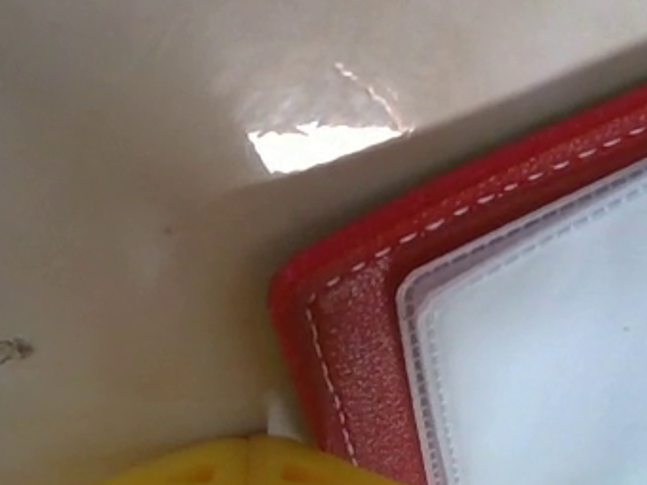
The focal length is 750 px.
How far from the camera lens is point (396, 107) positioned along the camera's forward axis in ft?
0.240

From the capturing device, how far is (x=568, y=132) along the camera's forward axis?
0.079 meters

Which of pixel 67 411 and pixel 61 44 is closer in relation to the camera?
pixel 61 44

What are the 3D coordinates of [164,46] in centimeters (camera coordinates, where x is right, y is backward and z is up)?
(-1.3, -6.1, 1.6)

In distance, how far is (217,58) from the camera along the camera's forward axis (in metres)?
0.063

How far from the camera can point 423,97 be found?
74 millimetres

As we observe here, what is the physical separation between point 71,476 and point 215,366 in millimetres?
21

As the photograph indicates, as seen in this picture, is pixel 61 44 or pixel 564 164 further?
pixel 564 164

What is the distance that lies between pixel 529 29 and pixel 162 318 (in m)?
0.047

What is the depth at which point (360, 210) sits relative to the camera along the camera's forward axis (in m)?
0.079

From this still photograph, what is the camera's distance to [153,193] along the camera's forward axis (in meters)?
0.068

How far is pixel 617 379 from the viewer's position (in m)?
0.098

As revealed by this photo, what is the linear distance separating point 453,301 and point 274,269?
0.018m

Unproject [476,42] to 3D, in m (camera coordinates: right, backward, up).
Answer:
(0.015, -0.073, 0.019)

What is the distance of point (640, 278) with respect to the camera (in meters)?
0.089

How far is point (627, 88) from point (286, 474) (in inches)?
2.18

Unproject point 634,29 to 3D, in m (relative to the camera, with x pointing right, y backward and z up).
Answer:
(0.032, -0.080, 0.022)

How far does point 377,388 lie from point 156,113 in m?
0.038

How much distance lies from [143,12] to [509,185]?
40mm

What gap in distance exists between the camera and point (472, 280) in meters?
0.078
